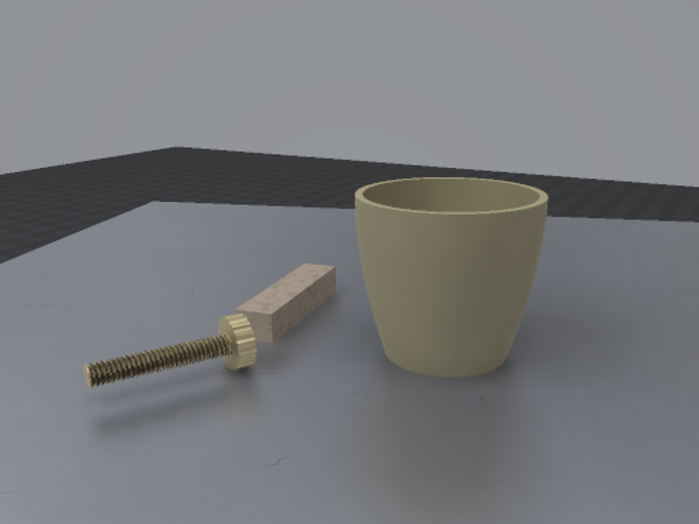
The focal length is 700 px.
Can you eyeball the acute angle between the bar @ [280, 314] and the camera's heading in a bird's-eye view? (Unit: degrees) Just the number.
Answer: 21
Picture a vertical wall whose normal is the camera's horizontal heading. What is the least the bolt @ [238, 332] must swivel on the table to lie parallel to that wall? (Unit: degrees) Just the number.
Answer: 32
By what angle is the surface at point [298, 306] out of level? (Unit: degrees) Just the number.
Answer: 90
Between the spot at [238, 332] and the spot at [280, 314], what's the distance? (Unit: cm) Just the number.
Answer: 3.7
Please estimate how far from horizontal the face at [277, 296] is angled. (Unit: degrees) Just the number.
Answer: 0
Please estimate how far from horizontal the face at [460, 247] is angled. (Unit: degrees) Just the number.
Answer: 85
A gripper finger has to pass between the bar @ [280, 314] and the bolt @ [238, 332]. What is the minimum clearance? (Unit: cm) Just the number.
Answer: 1.4
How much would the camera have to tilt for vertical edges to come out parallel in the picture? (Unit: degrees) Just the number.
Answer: 17
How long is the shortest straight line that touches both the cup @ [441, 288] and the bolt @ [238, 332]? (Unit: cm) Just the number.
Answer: 4.2
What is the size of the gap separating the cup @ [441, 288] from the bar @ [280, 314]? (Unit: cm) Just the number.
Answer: 3.6
